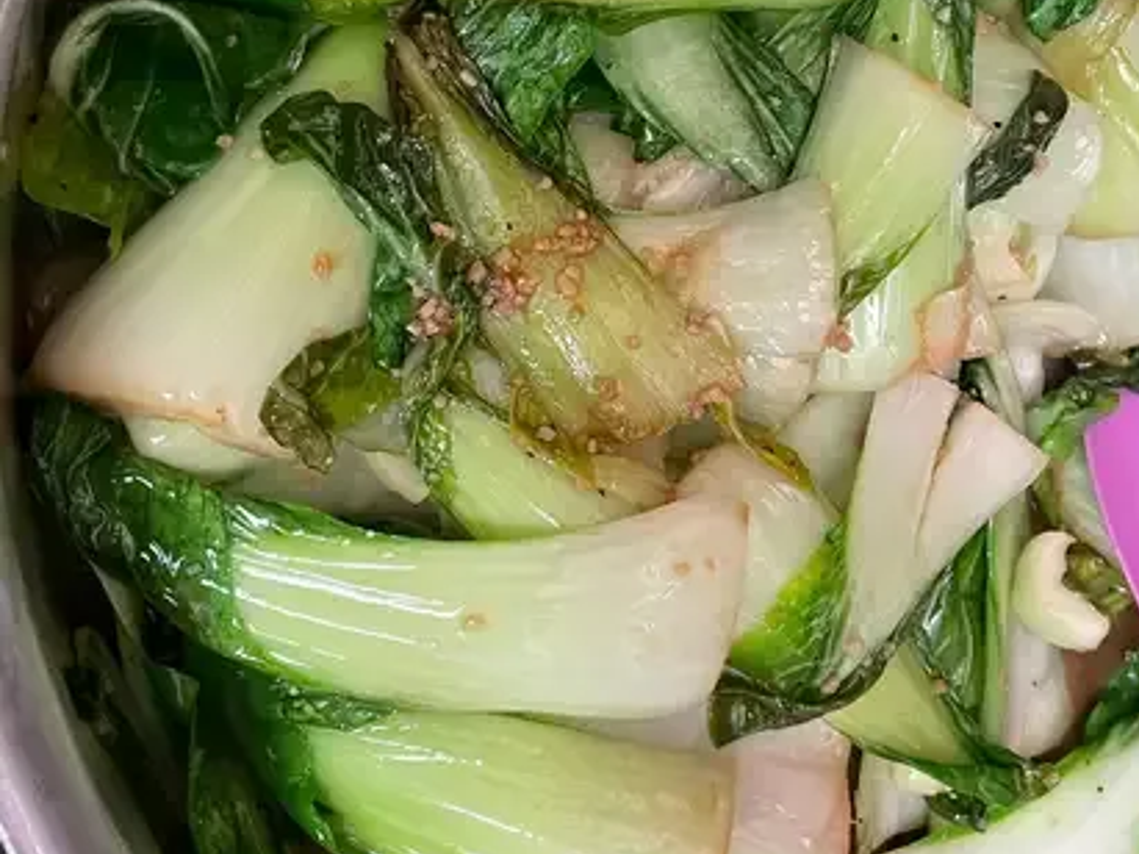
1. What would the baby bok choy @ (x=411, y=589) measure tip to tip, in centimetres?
close to 9.3 cm
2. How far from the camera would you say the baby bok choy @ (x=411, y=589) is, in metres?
Approximately 0.339 m.
